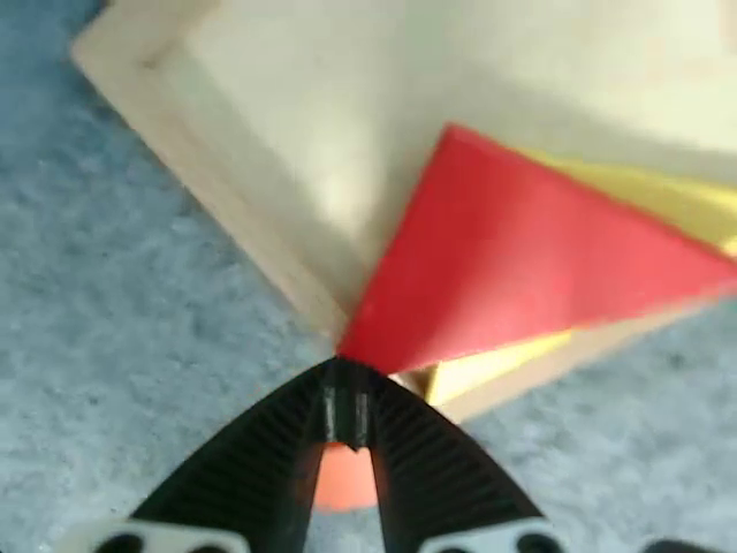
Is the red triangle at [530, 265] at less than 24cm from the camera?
Yes.
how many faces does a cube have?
a cube has six faces.
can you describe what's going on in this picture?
a gripper with black fingers is at the corner of a red triangular piece, which lies over some yellow and a light wooden tray. the tray sits on a mottled blue-grey surface, and there's something orange showing between the fingers. the image is a bit blurry.
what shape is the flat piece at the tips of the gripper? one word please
triangle
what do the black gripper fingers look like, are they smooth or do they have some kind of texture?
they have a row of ridges running along them.
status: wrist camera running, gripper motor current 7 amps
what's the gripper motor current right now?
7 amps
